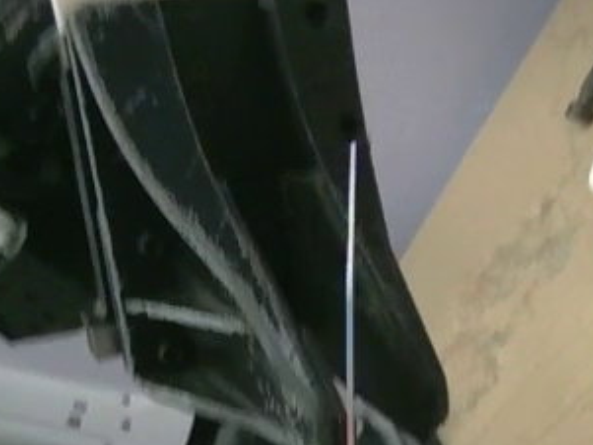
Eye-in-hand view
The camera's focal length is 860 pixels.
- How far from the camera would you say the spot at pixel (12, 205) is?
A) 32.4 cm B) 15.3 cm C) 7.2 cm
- A
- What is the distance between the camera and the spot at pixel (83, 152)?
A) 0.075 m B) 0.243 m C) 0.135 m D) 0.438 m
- B
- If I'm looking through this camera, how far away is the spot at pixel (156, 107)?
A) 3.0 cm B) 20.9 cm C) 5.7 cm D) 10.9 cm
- B
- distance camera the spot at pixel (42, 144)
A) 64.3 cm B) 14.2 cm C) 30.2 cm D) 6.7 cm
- C
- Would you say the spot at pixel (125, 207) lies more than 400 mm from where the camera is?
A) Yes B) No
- B
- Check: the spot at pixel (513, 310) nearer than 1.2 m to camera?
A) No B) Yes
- B
